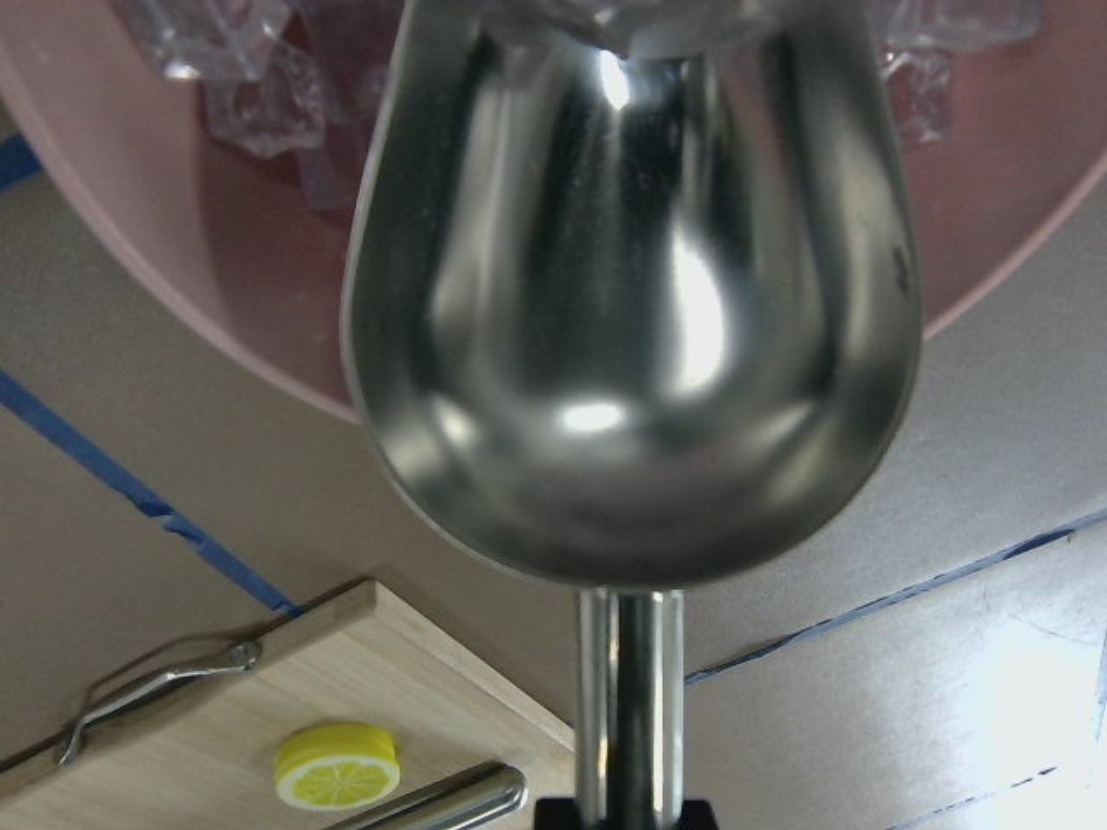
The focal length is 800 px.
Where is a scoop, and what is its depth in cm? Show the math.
Pixel: (632, 298)
Opposite edges: (355, 395), (907, 395)
Apparent size = 907 − 355 = 552 px
Real size ≈ 8.5 cm
Distance = focal length × real size / apparent size = 800 × 8.5 / 552 = 12.3 cm
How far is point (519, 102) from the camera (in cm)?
11.8
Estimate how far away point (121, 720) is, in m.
0.370
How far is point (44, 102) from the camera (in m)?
0.115
